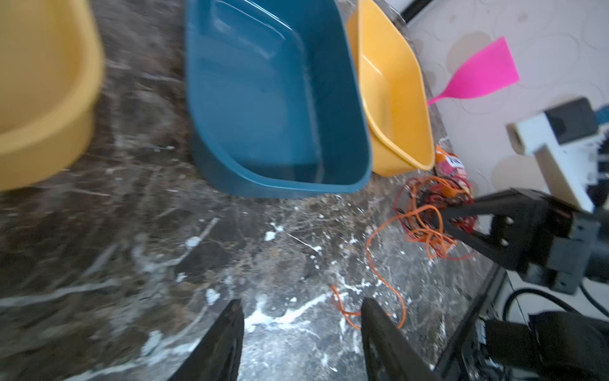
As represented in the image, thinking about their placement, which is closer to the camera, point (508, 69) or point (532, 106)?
point (508, 69)

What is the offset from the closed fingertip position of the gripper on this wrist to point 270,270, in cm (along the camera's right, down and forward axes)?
(-2.7, 1.4, 9.1)

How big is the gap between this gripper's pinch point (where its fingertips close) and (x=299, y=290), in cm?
10.9

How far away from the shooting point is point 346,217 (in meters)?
0.260

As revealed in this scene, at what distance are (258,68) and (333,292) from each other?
23.6 centimetres

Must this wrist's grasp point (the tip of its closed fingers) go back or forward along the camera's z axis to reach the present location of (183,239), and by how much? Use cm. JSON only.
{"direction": "forward", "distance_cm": 5.9}

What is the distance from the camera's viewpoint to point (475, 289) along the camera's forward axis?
1.409 ft

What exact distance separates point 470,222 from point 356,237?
0.122 metres

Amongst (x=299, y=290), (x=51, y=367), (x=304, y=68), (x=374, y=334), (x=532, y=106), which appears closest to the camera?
(x=374, y=334)

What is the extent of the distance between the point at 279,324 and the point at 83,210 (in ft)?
0.508

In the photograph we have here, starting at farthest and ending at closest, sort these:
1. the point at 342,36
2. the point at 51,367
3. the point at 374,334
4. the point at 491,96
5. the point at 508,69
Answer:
the point at 491,96, the point at 508,69, the point at 342,36, the point at 51,367, the point at 374,334

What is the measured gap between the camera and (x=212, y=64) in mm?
199

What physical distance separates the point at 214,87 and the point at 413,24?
0.768m

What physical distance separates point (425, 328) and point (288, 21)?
1.391 ft

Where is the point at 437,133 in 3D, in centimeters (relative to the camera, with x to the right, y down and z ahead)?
(34.1, -13.3, 53.8)

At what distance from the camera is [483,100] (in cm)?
57.4

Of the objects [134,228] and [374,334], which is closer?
[374,334]

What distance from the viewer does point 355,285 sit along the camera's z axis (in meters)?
0.240

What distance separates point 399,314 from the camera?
27.1cm

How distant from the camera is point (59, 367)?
4.22 inches

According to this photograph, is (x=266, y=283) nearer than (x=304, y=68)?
Yes

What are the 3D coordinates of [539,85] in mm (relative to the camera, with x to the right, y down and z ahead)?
(555, -228, 498)

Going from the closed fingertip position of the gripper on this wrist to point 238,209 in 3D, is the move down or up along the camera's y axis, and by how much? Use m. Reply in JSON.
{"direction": "up", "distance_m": 0.035}

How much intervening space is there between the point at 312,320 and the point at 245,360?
0.066 metres

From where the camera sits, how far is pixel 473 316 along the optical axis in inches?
14.89

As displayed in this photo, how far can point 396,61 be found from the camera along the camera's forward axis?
15.18 inches

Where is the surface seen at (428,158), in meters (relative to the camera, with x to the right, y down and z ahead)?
(0.180, -0.042, 0.303)
